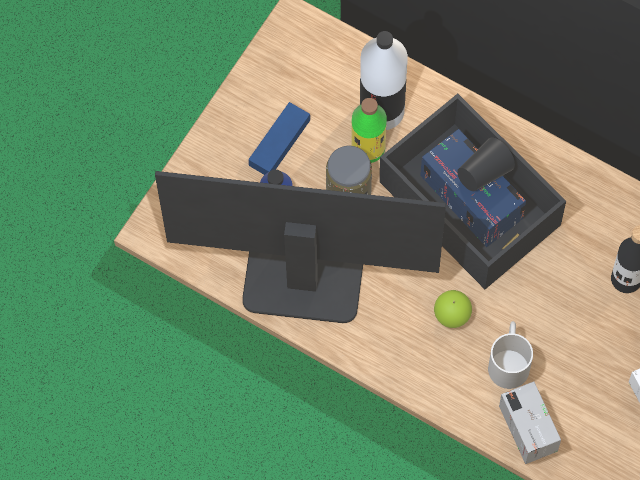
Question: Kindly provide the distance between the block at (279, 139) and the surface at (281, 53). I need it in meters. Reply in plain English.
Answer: Around 0.20 m, point to point.

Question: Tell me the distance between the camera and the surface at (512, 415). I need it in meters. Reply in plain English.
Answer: 4.38 m, roughly.

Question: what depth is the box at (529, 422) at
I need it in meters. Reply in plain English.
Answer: Roughly 4.38 m.

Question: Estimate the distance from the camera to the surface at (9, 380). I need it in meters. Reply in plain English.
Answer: Depth: 5.35 m.

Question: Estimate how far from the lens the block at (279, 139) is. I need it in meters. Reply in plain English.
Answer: Close to 4.64 m.

